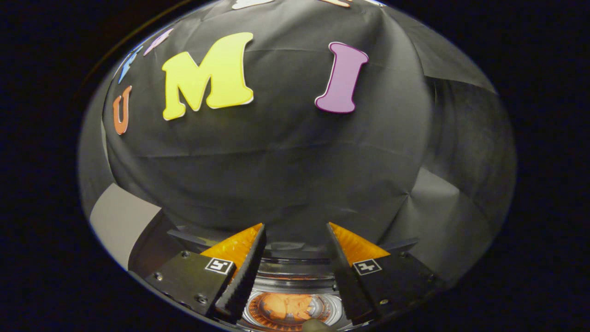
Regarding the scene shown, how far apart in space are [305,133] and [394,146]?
320 mm

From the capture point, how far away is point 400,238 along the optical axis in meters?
0.458

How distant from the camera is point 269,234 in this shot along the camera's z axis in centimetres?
80.0

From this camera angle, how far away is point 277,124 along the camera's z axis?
43.5 centimetres

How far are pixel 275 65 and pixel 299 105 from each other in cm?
16.3

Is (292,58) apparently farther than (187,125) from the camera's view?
No

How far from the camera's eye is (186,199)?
58.5 cm

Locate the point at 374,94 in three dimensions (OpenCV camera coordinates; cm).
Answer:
(25.1, -28.2, 39.1)

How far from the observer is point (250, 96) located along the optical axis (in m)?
0.356

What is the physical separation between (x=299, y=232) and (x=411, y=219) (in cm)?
60.5

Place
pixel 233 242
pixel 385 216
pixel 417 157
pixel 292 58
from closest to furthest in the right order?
pixel 233 242, pixel 292 58, pixel 417 157, pixel 385 216

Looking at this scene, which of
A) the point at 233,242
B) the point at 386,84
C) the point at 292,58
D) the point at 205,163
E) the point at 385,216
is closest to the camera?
the point at 233,242

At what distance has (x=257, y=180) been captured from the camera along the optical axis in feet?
1.824

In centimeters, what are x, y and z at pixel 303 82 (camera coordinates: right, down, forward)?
(1.1, -28.3, 35.9)

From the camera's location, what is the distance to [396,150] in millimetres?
438

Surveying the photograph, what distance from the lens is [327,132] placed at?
476mm

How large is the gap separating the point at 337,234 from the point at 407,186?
0.504 m

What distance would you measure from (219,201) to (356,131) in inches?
26.49

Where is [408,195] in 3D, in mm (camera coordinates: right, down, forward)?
(433, 126, 462)

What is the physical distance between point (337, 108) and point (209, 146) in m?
0.452

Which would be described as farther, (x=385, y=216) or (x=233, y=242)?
(x=385, y=216)

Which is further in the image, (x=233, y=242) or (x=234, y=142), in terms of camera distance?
(x=234, y=142)

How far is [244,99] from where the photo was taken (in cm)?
35.8
